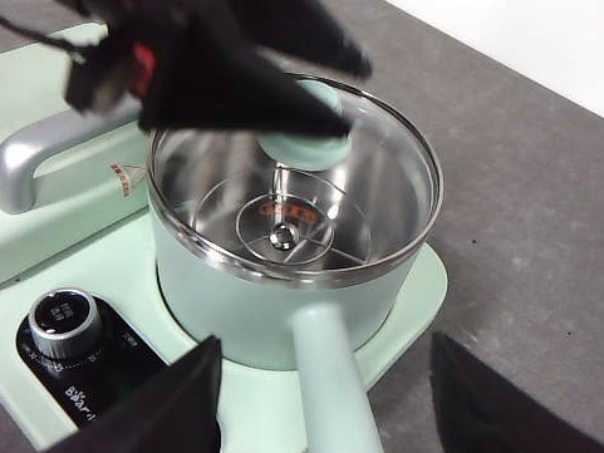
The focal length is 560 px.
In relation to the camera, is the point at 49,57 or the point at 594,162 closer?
the point at 49,57

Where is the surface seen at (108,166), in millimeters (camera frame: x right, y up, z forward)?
(-119, 37, 355)

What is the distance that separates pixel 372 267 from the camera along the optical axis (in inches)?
10.44

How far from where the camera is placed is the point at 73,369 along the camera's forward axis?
11.92 inches

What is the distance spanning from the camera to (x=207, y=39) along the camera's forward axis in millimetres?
218

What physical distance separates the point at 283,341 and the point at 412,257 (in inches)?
3.12

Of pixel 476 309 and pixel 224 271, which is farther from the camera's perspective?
pixel 476 309

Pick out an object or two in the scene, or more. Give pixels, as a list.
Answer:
- glass lid (372, 163)

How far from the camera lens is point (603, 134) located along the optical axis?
620 millimetres

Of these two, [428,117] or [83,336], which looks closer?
[83,336]

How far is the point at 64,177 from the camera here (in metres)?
0.338

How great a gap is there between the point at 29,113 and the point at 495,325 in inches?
14.29

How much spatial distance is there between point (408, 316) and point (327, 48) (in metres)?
0.174

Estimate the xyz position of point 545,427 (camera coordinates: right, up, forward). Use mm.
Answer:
(35, -29, 81)

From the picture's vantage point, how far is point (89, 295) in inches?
12.22

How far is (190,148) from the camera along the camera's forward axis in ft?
1.100

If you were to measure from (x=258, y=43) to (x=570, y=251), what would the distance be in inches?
13.75

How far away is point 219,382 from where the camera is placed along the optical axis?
120mm
